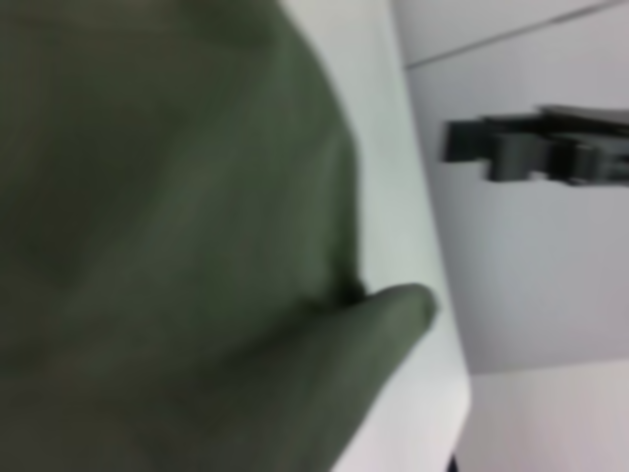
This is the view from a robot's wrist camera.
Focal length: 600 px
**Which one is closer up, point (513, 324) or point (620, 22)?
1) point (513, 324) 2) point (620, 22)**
2

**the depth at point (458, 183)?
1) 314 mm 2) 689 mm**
2

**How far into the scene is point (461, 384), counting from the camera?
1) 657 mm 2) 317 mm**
1

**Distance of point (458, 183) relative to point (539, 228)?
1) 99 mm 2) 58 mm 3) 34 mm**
1

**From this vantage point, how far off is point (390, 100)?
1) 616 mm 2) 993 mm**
1

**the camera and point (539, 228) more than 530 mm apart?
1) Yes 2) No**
1

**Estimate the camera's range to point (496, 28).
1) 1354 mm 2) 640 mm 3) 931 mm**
2

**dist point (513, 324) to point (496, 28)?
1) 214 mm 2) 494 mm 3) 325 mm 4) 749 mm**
3

